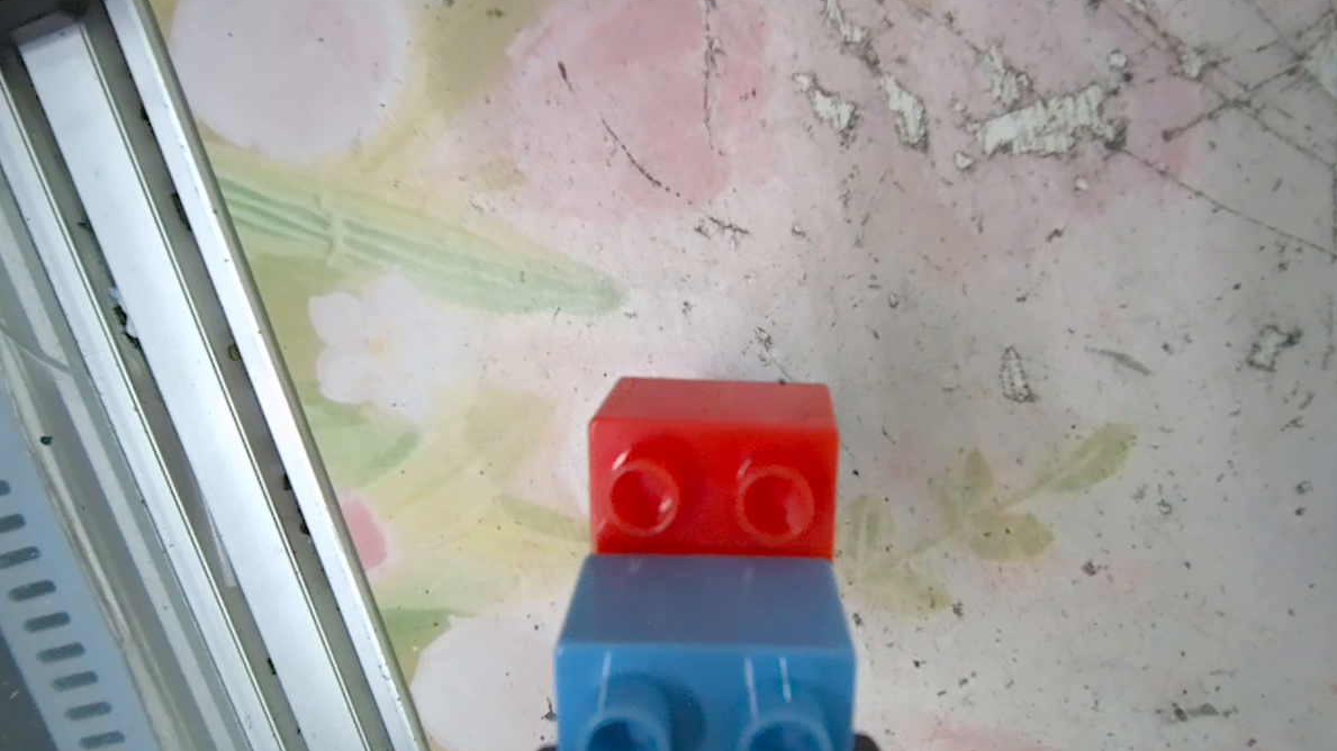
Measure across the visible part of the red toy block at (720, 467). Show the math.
Actual size ≈ 3.1 cm
Opposite edges: (591, 464), (836, 470)
Size in pixels = √((836 − 591)² + (470 − 464)²) = 245 px
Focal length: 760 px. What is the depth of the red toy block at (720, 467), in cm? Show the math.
Depth = focal length × actual size / size in pixels = 760 × 3.1 / 245 = 9.6 cm
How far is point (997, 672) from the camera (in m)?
0.22
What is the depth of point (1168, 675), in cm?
21.8
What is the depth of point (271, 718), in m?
0.26
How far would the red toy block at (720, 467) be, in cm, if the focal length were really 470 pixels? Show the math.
Depth = focal length × actual size / size in pixels = 470 × 3.1 / 245 = 5.9 cm
